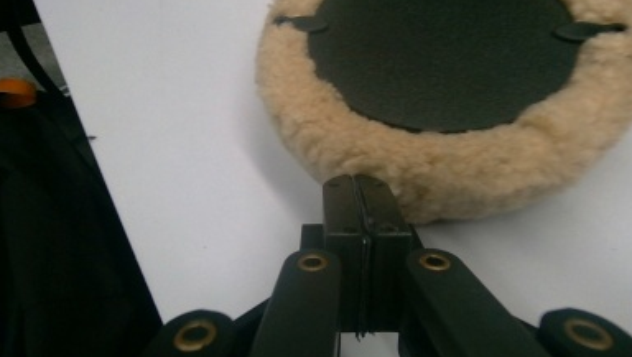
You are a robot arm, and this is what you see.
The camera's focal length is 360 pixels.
(1) Which of these two is further from the camera: the surface at x=578, y=229, the surface at x=191, y=69? Answer in a sentence.
Solution: I think the surface at x=191, y=69.
(2) Which of these two is further from the camera: the surface at x=232, y=69, the surface at x=170, y=275? Answer in a sentence.
Solution: I think the surface at x=232, y=69.
(3) Which of these two is further from the camera: the surface at x=529, y=252, the surface at x=507, y=349? Answer in a sentence.
Solution: I think the surface at x=529, y=252.
